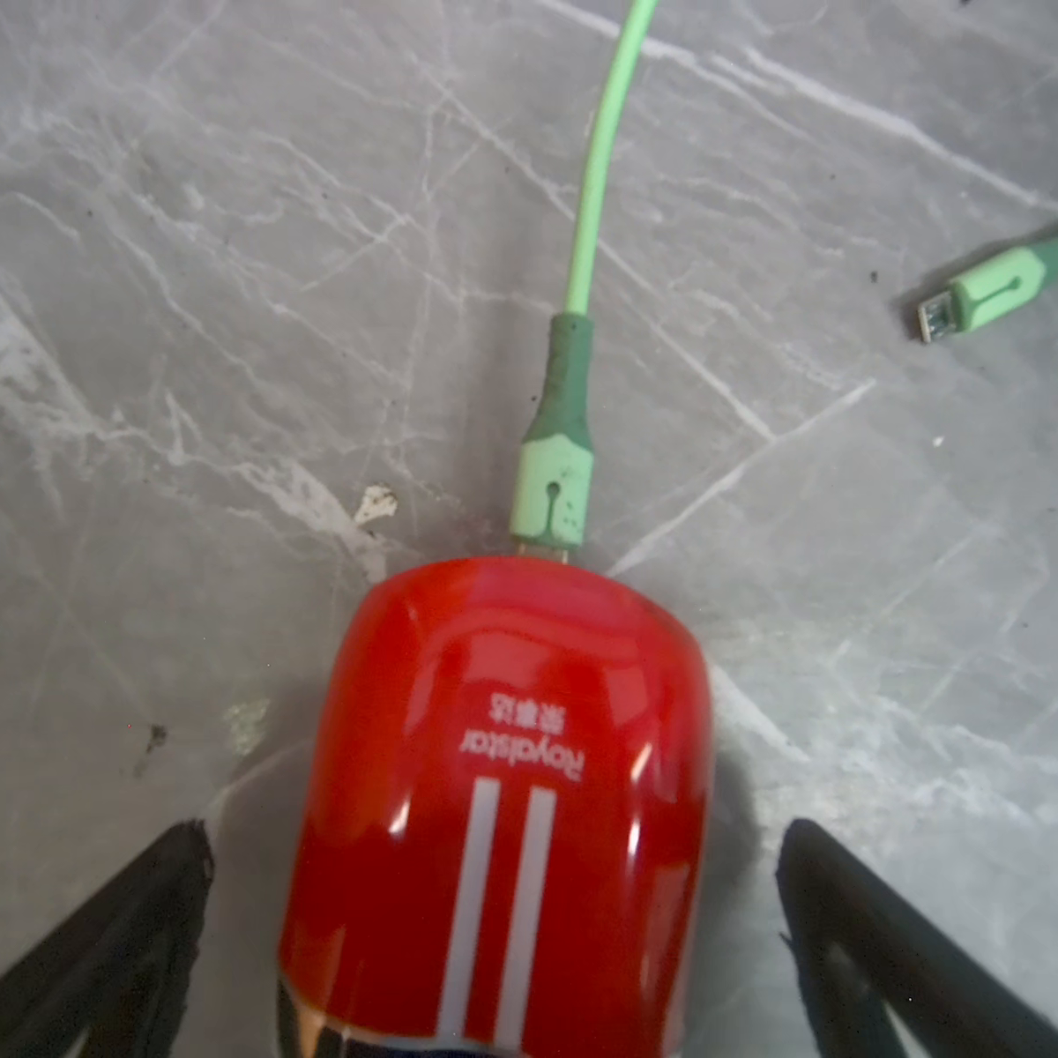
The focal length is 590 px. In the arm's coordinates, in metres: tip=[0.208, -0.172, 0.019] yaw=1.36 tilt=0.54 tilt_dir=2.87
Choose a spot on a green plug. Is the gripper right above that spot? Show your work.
Green plug: pixel (550, 485)
Spot straight below the gripper: (497, 854)
Error right in the image ≈ 0.010 m
Error up in the image ≈ 0.055 m
Image right, in the arm's axes = (cos(yaw), sin(yaw)) = (cos(1.36), sin(1.36)) = (0.209, 0.978)
Image up, in the arm's axes = (-sin(yaw), cos(yaw)) = (-0.978, 0.209)
Move = error right × image right + error up × image up = 0.010 × (0.209, 0.978) + 0.055 × (-0.978, 0.209) = (-0.052, 0.021) m
Target = tip + move = (0.208, -0.172) + (-0.052, 0.021) = (0.156, -0.151) m
Length of the move = √((-0.052)² + 0.021²) = 0.056 m
Lined up (within 0.02 m)? 0.056 ≥ 0.02, so no
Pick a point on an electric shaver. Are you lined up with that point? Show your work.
Electric shaver: pixel (509, 732)
Spot straight below the gripper: (497, 854)
Error right in the image ≈ 0.001 m
Error up in the image ≈ 0.025 m
Image right, in the arm's axes = (cos(yaw), sin(yaw)) = (cos(1.36), sin(1.36)) = (0.209, 0.978)
Image up, in the arm's axes = (-sin(yaw), cos(yaw)) = (-0.978, 0.209)
Move = error right × image right + error up × image up = 0.001 × (0.209, 0.978) + 0.025 × (-0.978, 0.209) = (-0.024, 0.006) m
Target = tip + move = (0.208, -0.172) + (-0.024, 0.006) = (0.184, -0.166) m
Length of the move = √((-0.024)² + 0.006²) = 0.025 m
Lined up (within 0.02 m)? 0.025 ≥ 0.02, so no
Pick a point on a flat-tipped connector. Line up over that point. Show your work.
Flat-tipped connector: pixel (979, 294)
Spot straight below the gripper: (497, 854)
Error right in the image ≈ 0.083 m
Error up in the image ≈ 0.086 m
Image right, in the arm's axes = (cos(yaw), sin(yaw)) = (cos(1.36), sin(1.36)) = (0.209, 0.978)
Image up, in the arm's axes = (-sin(yaw), cos(yaw)) = (-0.978, 0.209)
Move = error right × image right + error up × image up = 0.083 × (0.209, 0.978) + 0.086 × (-0.978, 0.209) = (-0.067, 0.099) m
Target = tip + move = (0.208, -0.172) + (-0.067, 0.099) = (0.141, -0.073) m
Length of the move = √((-0.067)² + 0.099²) = 0.120 m
Lined up before the move (within 0.02 m)? 0.120 ≥ 0.02, so no
